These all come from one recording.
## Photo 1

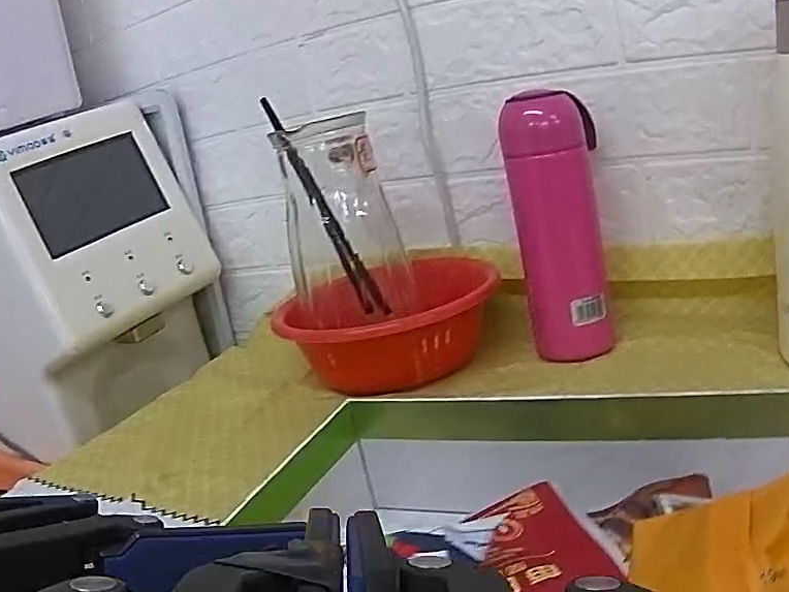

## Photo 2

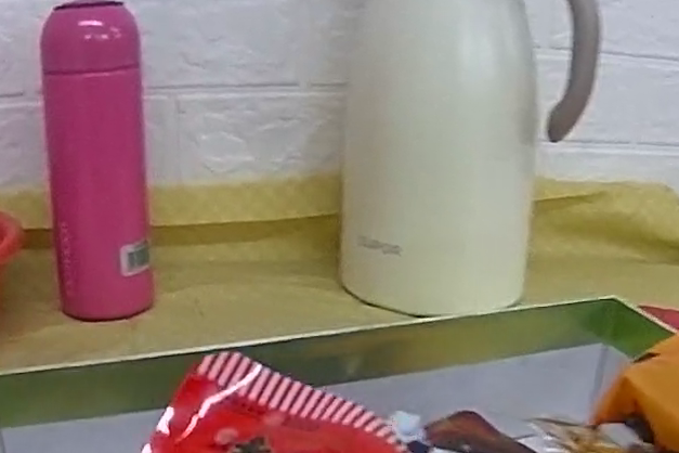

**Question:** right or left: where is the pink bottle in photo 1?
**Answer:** right

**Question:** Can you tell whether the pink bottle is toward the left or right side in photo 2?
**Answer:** left

